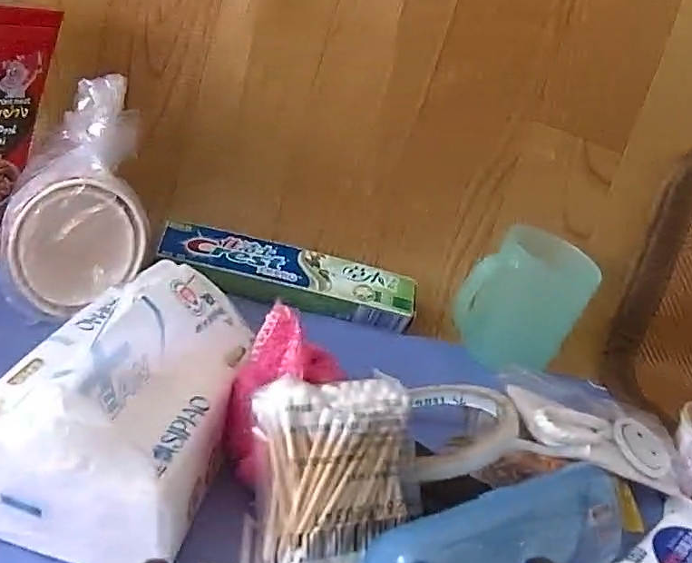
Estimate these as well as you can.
What's the distance to the point at (297,78) from the camera position? (in meters)
~0.52 m.
From where this photo was taken, how far away is the tissue pack at (98,424)? (in meters)
~0.20 m.
What's the camera depth reading for the point at (184,172)? (in meters)
~0.54 m.
Can you tell if the point at (197,282) is closer to the camera than the point at (258,130)?
Yes.
What is the direct line distance between the tissue pack at (98,424) and the point at (197,282)? (in meters)
~0.11 m.
How far back from the lens is the point at (26,560)? (in meters)
~0.20 m.
Does the point at (659,195) sit beyond the 0.28 m mark from the camera?
Yes.
Quick one: depth of the point at (552,330)? (in meters)
~0.49 m.
